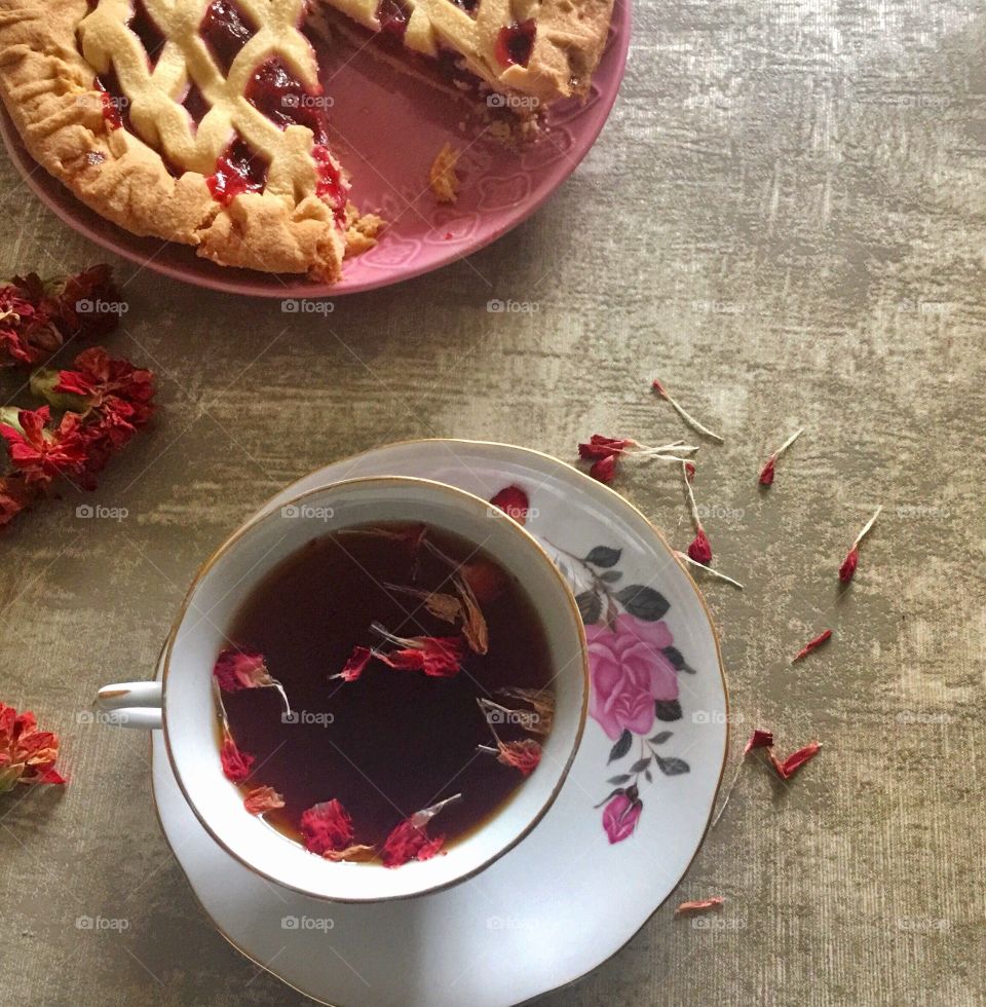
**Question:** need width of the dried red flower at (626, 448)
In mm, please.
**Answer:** 11 mm

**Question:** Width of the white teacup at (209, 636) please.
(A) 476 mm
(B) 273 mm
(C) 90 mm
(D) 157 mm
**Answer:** (C) 90 mm

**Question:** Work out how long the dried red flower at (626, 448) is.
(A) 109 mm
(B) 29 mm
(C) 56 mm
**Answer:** (B) 29 mm

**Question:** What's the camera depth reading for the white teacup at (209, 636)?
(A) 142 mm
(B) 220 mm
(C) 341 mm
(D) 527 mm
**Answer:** (C) 341 mm

